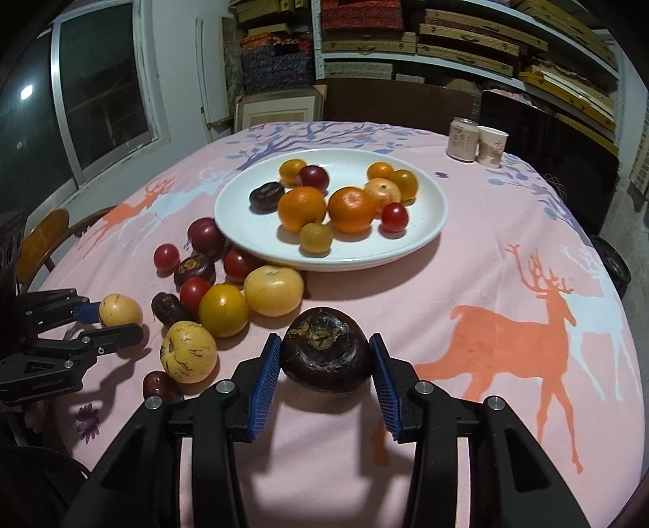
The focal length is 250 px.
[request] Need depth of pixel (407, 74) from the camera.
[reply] 98.9 cm
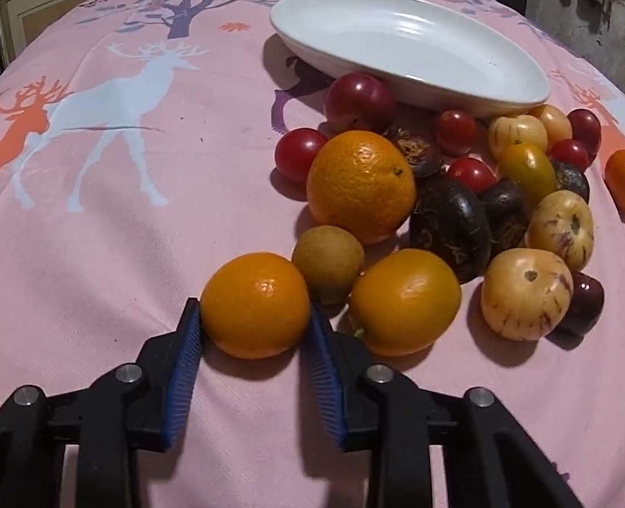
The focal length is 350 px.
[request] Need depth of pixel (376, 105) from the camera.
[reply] 17.2 cm
